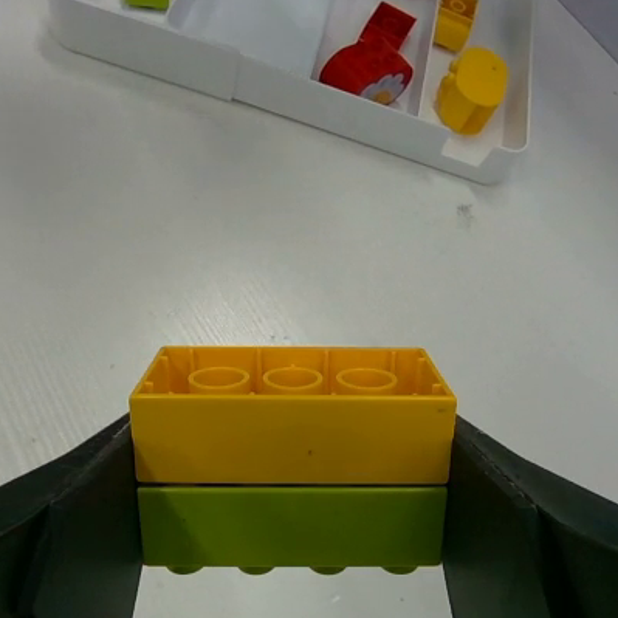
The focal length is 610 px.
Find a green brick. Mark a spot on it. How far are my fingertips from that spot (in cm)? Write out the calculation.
Where the fingertips would meet: pixel (290, 422), depth ≈ 14.9 cm
Green brick: pixel (194, 525), depth ≈ 12.6 cm
Forward = object depth − fingertip depth = 12.6 − 14.9 = -2.3 cm
Right of the fingertips ≈ -2.0 cm
Down from the fingertips ≈ 1.8 cm
Straight-line distance = √(forward² + right² + down²) = √((-2.3)² + (-2.0)² + 1.8²) = 3.5 cm
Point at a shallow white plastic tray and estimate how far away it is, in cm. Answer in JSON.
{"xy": [245, 37], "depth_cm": 45.7}
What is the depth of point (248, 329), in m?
0.356
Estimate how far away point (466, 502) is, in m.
0.111
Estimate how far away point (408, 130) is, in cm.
41.9
